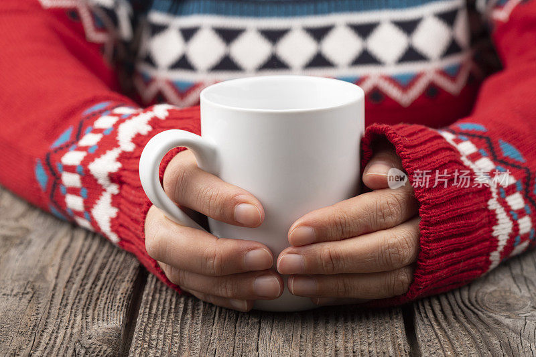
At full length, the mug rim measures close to 8.6 centimeters.
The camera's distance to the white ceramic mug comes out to 38.8 centimeters.
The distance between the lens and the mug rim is 37.9 centimeters.
